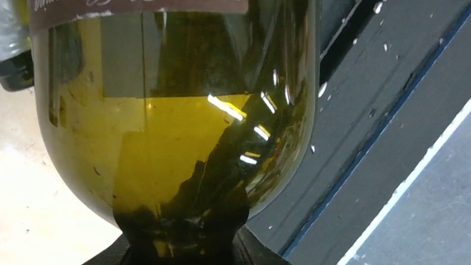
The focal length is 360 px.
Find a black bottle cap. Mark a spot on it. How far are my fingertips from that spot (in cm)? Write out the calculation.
Where the fingertips would meet: pixel (188, 224), depth ≈ 14.9 cm
Black bottle cap: pixel (13, 70), depth ≈ 11.9 cm
Ahead = object depth - fingertip depth = 11.9 - 14.9 = -3.0 cm
Right of the fingertips ≈ -5.9 cm
Down from the fingertips ≈ -5.5 cm
Straight-line distance = √(ahead² + right² + down²) = √((-3.0)² + (-5.9)² + (-5.5)²) = 8.6 cm
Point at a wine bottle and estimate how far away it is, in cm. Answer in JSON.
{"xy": [176, 61], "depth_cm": 6.9}
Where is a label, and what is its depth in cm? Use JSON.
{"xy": [64, 0], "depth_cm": 6.9}
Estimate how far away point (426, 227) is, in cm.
31.4
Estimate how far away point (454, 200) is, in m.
0.31
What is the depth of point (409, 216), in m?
0.30
